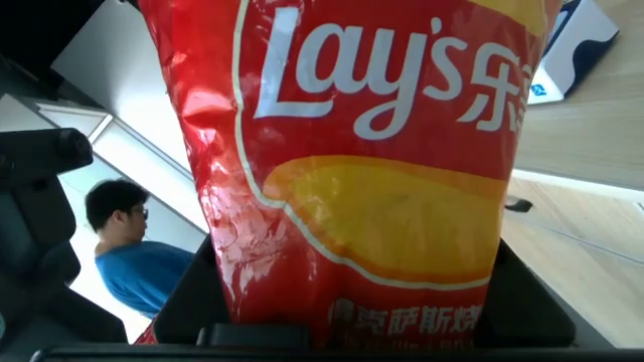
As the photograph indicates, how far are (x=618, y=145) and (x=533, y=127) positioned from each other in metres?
0.118

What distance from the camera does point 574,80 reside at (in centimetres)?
38.7

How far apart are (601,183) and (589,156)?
0.135 ft

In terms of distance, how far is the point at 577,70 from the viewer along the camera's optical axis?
38.6cm

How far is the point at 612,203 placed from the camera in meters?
0.291

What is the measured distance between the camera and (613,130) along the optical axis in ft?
1.056

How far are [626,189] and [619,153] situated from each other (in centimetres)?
4.6

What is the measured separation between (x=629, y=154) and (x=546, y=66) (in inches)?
5.47

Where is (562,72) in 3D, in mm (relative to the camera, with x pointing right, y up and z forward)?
(280, 130, 382)

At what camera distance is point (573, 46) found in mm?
380

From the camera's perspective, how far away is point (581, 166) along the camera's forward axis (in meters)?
0.326

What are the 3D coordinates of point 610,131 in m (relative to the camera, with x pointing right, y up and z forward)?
(0.284, 0.052, 0.324)

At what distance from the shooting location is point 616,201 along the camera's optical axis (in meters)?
0.284

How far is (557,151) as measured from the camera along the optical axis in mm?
363

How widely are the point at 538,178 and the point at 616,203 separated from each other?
8.1cm

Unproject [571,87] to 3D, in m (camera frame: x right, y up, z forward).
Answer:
(0.305, 0.118, 0.403)

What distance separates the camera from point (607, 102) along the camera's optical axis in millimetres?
348
